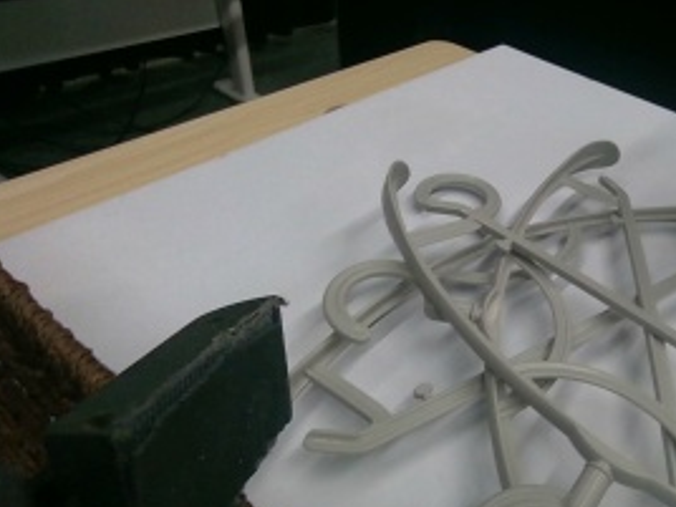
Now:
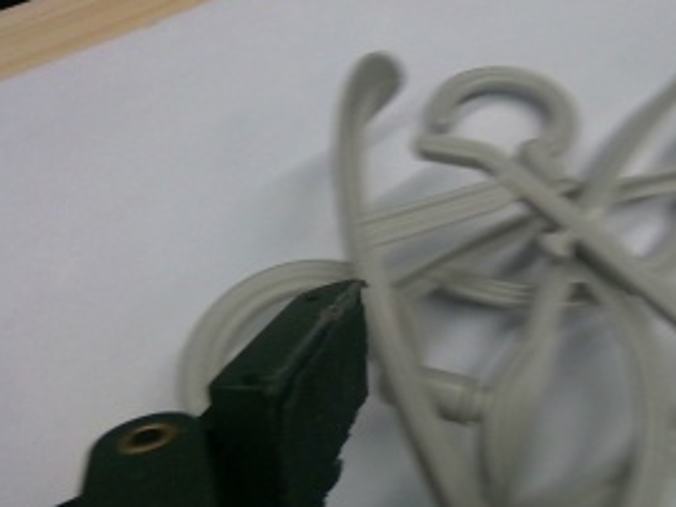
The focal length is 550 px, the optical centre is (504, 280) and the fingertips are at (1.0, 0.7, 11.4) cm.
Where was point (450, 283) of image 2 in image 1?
[448, 275]
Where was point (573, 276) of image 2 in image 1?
[514, 263]
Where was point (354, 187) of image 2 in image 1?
[402, 219]
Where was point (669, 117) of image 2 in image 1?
[553, 194]
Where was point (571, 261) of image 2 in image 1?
[511, 254]
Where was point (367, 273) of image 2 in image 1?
[418, 259]
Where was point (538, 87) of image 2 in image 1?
[475, 182]
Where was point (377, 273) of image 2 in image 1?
[421, 260]
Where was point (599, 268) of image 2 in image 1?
[529, 259]
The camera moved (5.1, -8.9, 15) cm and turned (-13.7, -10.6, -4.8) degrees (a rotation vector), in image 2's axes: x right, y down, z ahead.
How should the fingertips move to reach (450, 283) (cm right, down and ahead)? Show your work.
Match in image 1: (448, 275)
Lens distortion: small
Corrected for the turn = (448, 275) rotated by (13.7, 10.6, 4.8) degrees = (557, 140)
Disparity in y = 140 - 283 = -143 px
Pixels from centre = 140 - 280 = -140 px
Depth = (focal length * move down - pixels from centre * move ahead) / disparity = (550 * (-8.9) - (-140) * 15) / (-143) = (-4895 - (-2100)) / (-143) = -2795 / (-143) = 19.5 cm
Right of the camera = (x - centre x) * depth / focal length = (450 - 504) * 19.5 / 550 = -1.9 cm
Down from the camera = (y - centre y) * depth / focal length = (283 - 280) * 19.5 / 550 = 0.1 cm
From the fingertips = (right, down, depth) - fingertips = (-1.9, 0.1, 19.5) - (1.0, 0.7, 11.4) = (-2.9, -0.6, 8.1) cm
Between the fingers? no
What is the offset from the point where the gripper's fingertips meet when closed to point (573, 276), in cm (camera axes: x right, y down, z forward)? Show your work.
Match in image 1: (514, 263)
Lens distortion: small
Corrected for the turn = (514, 263) rotated by (13.7, 10.6, 4.8) degrees = (627, 131)
Disparity in y = 131 - 276 = -145 px
Pixels from centre = 131 - 280 = -149 px
Depth = (focal length * move down - pixels from centre * move ahead) / disparity = (550 * (-8.9) - (-149) * 15) / (-145) = (-4895 - (-2235)) / (-145) = -2660 / (-145) = 18.3 cm
Right of the camera = (x - centre x) * depth / focal length = (573 - 504) * 18.3 / 550 = 2.3 cm
Down from the camera = (y - centre y) * depth / focal length = (276 - 280) * 18.3 / 550 = -0.1 cm
From the fingertips = (right, down, depth) - fingertips = (2.3, -0.1, 18.3) - (1.0, 0.7, 11.4) = (1.3, -0.8, 6.9) cm
Between the fingers? no
